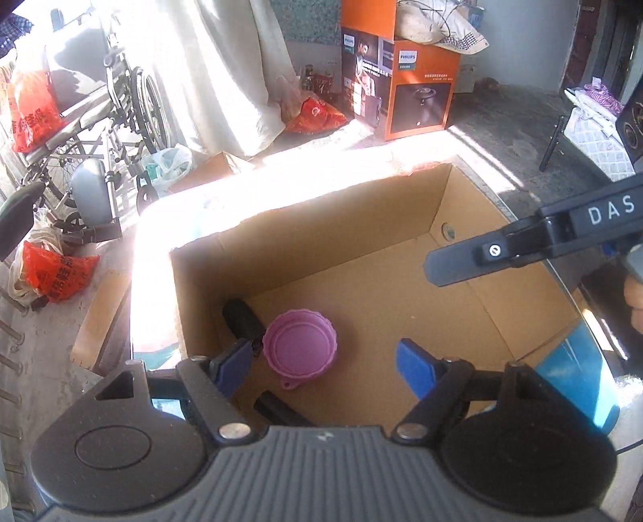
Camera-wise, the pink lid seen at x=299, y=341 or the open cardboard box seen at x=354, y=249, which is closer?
The pink lid.

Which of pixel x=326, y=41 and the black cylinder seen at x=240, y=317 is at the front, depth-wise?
The black cylinder seen at x=240, y=317.

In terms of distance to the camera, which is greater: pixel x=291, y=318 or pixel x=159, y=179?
Pixel x=159, y=179.

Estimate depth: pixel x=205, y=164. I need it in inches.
45.2 inches.

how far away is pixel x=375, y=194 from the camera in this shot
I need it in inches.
12.2 inches.

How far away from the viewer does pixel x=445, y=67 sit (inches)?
43.6 inches.

